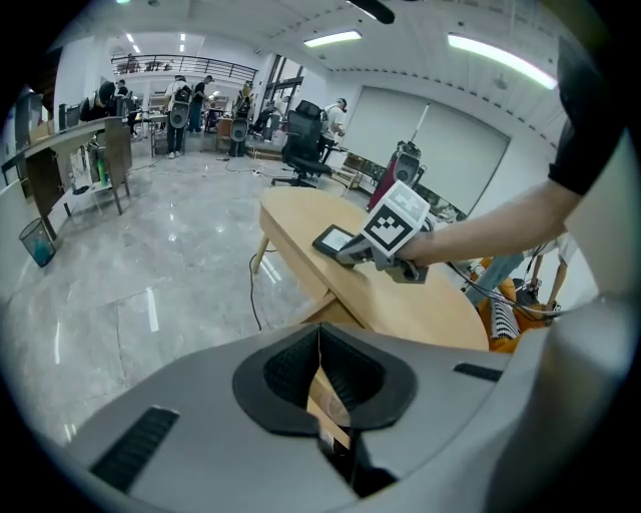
Need the closer of the spot at x=454, y=209 and the spot at x=268, y=160 to the camera.
The spot at x=454, y=209.

I'm wondering how far the spot at x=357, y=250 is from the spot at x=306, y=116. Roughly is fine.
Roughly 2.1 m.

Does the spot at x=284, y=314 lie beyond 1 m of the camera? Write 1 for yes and 0 for no.
0

Camera distance of the spot at x=371, y=178? Roughly is fine.
Roughly 3.1 m.

What's the depth of the spot at x=450, y=194 in this frame? Roughly is fine.
Roughly 2.2 m.

